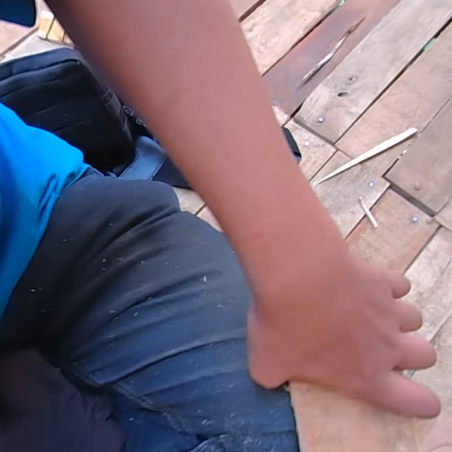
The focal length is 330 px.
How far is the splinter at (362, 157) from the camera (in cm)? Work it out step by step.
Opposite edges: (316, 182), (417, 129)
Physical size ~ 17.4 cm
Size in pixels = sqrt((417 - 316)**2 + (182 - 129)**2) = 114 px
Depth = focal length * physical size / size in pixels = 330 * 17.4 / 114 = 50.4 cm
